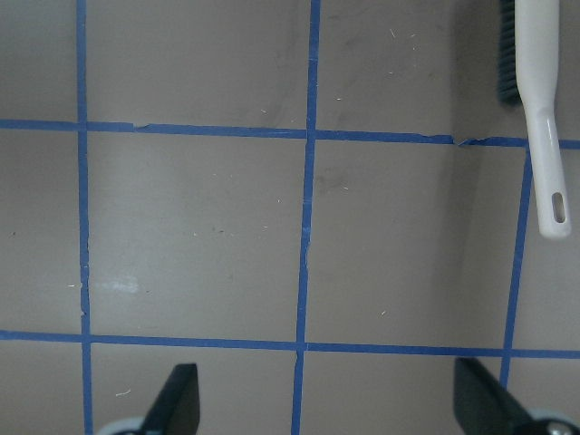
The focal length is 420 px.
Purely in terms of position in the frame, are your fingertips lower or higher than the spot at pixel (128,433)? higher
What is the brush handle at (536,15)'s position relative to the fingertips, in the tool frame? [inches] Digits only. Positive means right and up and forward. [8.3, 8.6, 9.8]
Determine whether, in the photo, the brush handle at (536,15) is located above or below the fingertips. above
